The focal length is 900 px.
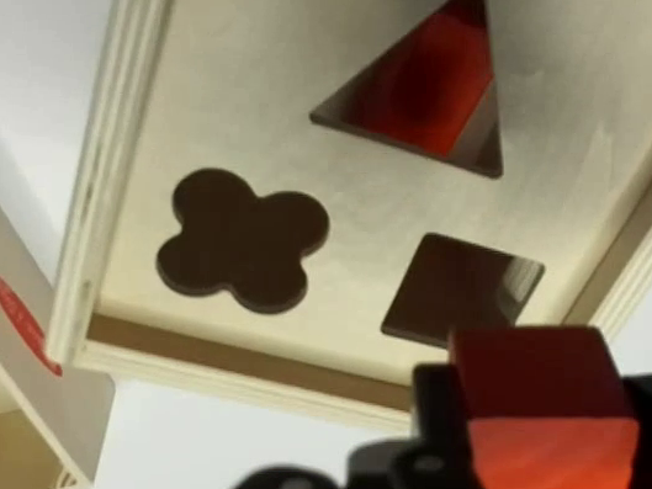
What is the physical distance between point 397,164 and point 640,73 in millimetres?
59

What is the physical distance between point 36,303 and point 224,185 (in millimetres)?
180

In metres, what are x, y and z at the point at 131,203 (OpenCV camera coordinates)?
(-0.045, -0.009, 0.214)

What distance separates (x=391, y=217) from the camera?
22.3 cm

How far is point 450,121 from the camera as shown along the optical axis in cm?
21.6

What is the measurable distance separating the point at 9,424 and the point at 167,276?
21.7cm

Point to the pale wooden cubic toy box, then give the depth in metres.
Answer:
[374,207], 0.221 metres

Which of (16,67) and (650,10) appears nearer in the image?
(650,10)

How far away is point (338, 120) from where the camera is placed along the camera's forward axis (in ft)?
0.695

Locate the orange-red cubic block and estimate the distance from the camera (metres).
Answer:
[552,480], 0.152 metres

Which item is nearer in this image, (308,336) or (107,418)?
(308,336)

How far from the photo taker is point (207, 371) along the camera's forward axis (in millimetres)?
234

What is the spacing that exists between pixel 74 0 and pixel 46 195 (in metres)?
0.080

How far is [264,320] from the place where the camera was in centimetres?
23.8

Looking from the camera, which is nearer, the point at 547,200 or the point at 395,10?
the point at 395,10

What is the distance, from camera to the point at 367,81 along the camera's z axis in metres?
0.211

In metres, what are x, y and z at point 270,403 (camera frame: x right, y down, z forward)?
(-0.015, 0.044, 0.245)

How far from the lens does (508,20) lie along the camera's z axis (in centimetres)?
19.7

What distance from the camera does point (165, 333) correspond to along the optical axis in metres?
0.235
